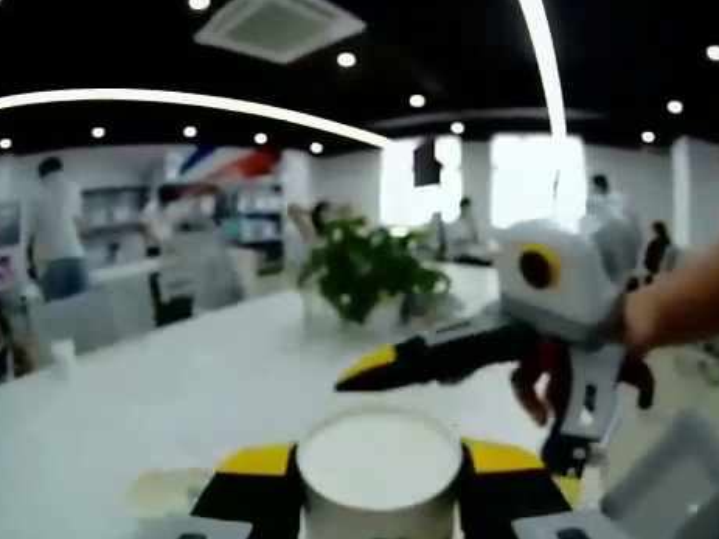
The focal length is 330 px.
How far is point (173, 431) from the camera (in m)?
0.453
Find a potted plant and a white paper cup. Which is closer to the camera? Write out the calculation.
Potted plant: pixel (365, 269), depth ≈ 74.3 cm
White paper cup: pixel (379, 465), depth ≈ 8.9 cm
Comparison: 8.9 < 74.3
Closer to the camera: white paper cup
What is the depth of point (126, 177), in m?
3.623
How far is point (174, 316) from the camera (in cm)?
244.3
